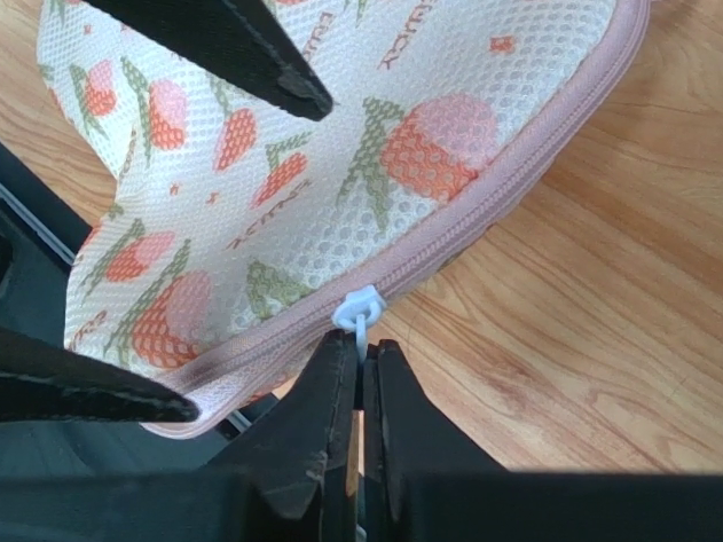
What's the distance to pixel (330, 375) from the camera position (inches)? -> ~4.7 inches
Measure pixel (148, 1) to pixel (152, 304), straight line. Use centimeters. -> ~6.7 centimeters
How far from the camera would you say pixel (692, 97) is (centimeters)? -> ~21.9 centimeters
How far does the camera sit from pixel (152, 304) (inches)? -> ~6.5 inches
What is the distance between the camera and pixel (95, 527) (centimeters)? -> ~3.3 centimeters
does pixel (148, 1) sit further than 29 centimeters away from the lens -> No
